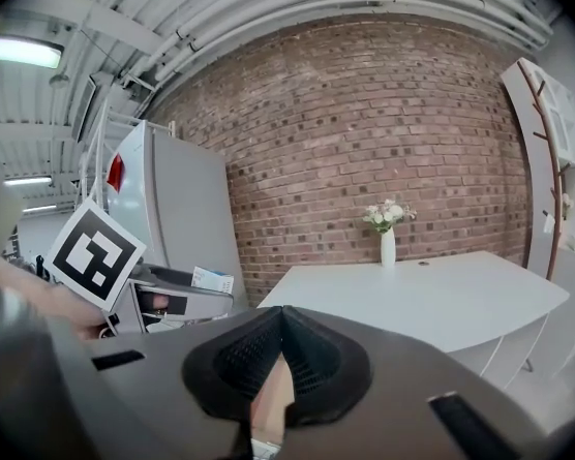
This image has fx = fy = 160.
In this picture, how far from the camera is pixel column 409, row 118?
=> Roughly 61.6 cm.
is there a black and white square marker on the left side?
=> yes, there is
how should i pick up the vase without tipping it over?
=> grip its body gently, keep it upright
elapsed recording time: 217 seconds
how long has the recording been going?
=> 217 seconds
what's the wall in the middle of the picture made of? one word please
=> brick
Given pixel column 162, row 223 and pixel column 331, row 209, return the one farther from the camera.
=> Pixel column 331, row 209 is further.
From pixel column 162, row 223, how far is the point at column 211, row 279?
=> I get 49.9 cm.
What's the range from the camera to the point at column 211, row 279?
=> It's roughly 18.1 cm from the lens.
